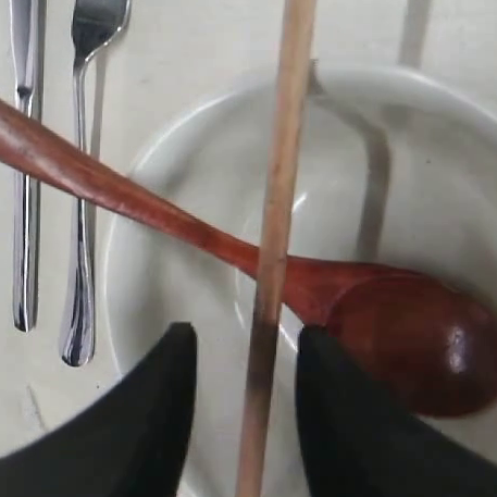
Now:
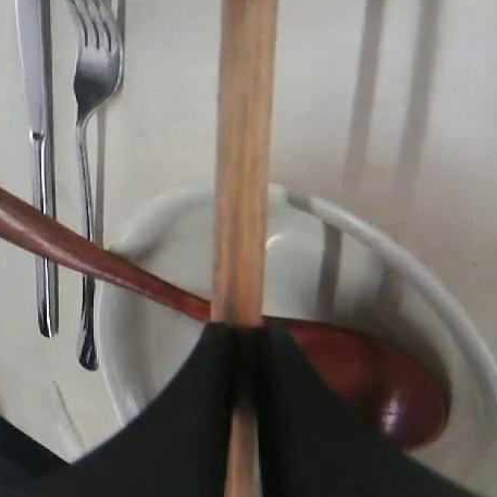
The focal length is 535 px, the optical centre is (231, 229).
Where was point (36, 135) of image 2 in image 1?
[22, 90]
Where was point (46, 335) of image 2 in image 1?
[21, 329]
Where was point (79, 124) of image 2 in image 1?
[77, 71]
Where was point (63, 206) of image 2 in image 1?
hidden
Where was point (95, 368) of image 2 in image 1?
[79, 362]
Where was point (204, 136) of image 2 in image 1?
[224, 75]
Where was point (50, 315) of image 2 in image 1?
[27, 305]
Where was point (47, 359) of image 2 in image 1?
[21, 360]
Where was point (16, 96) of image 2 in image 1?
[0, 52]
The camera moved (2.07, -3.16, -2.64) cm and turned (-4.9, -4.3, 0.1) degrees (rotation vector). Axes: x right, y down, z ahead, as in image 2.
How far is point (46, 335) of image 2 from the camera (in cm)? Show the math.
Match in image 1: (21, 329)
Lens distortion: small
With the camera's turn undone = (21, 329) rotated by (4.9, 4.3, -0.1) degrees = (68, 281)
Disparity in y = 281 - 335 = -54 px
Pixels from centre = 281 - 229 = 52 px
Depth = (focal length * move down - pixels from centre * move ahead) / disparity = (535 * (-3.16) - 52 * (-2.64)) / (-54) = (-1690.6 - (-137.28)) / (-54) = -1553.32 / (-54) = 28.8 cm
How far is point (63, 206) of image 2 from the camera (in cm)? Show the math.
Match in image 1: hidden, so can't triangulate
Depth by eye ~ 25.9 cm
